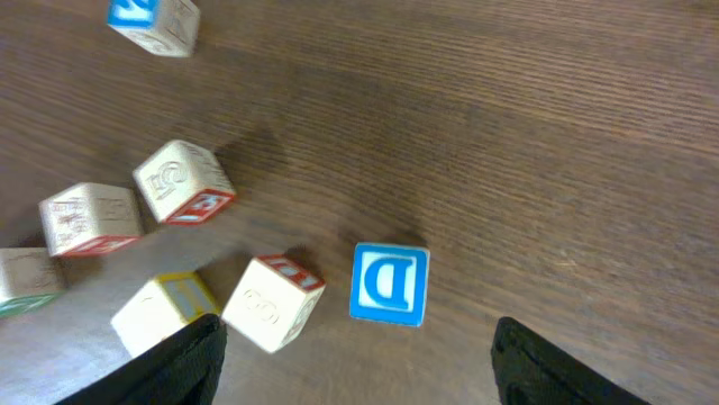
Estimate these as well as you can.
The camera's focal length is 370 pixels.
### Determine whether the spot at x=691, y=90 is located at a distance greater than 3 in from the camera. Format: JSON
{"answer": true}

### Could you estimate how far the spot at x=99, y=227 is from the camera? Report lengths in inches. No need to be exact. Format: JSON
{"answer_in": 7}

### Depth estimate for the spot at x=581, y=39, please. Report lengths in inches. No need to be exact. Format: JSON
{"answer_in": 7}

